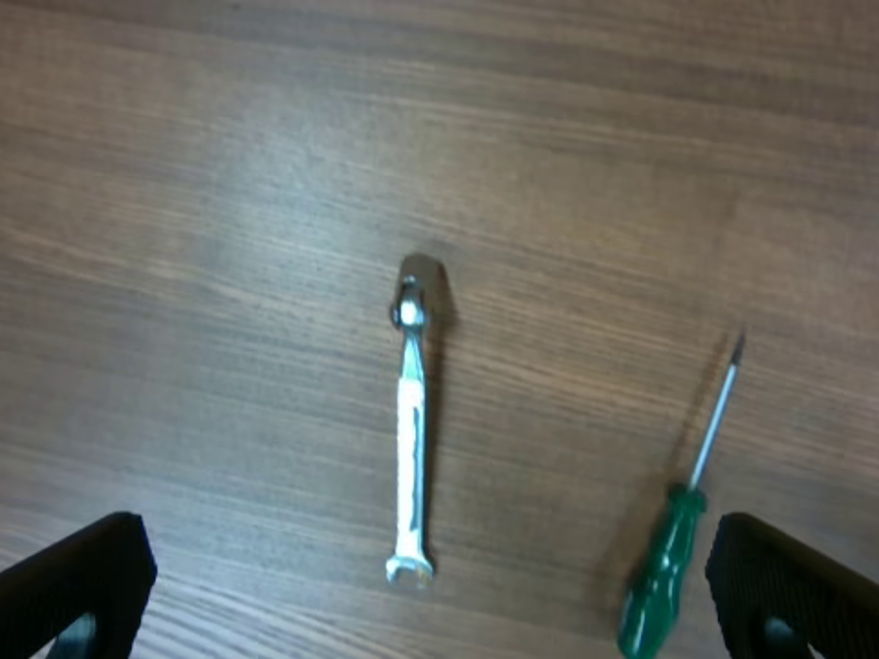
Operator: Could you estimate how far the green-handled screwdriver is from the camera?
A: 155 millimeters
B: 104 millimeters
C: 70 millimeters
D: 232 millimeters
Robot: D
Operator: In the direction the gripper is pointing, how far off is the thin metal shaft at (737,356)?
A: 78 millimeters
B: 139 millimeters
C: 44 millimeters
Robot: B
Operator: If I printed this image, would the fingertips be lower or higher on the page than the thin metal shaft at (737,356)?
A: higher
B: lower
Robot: B
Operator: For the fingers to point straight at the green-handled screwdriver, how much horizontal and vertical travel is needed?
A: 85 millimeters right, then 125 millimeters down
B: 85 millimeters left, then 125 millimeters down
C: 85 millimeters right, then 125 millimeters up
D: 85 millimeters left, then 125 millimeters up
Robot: A
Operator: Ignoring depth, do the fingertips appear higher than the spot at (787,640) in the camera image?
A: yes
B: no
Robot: A
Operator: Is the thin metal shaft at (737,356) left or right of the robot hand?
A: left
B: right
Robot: B
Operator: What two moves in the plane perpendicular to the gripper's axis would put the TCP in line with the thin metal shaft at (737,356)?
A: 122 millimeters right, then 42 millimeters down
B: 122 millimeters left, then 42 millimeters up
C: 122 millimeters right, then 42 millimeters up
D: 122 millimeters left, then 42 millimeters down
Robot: A
